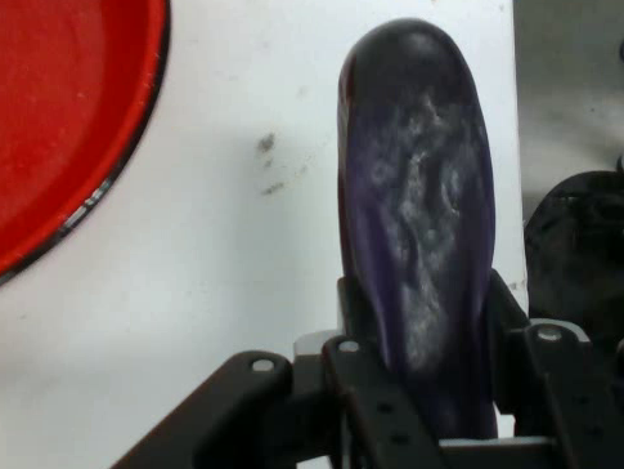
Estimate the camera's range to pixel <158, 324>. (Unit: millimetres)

about 301 millimeters

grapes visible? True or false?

false

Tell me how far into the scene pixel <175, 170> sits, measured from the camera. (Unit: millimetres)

about 319 millimeters

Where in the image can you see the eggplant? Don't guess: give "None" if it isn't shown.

<422, 231>

